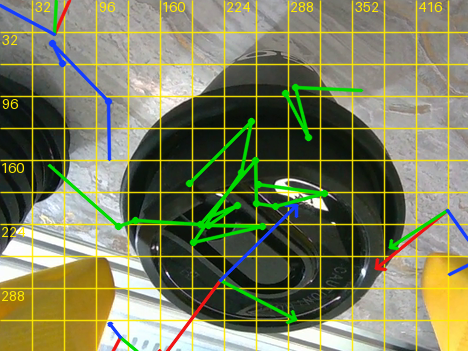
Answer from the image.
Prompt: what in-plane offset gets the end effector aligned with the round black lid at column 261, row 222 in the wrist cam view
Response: 0.2 centimetres left, 1.4 centimetres up

